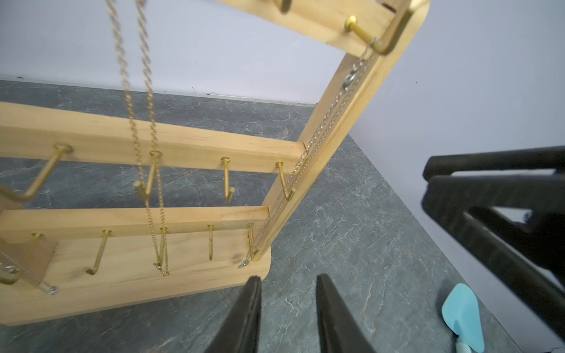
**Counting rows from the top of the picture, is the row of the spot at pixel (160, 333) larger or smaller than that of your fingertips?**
larger

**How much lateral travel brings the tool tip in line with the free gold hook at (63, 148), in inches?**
left: 4.4 in

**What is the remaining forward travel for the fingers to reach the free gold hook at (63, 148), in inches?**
1.3 in

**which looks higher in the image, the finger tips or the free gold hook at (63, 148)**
the free gold hook at (63, 148)

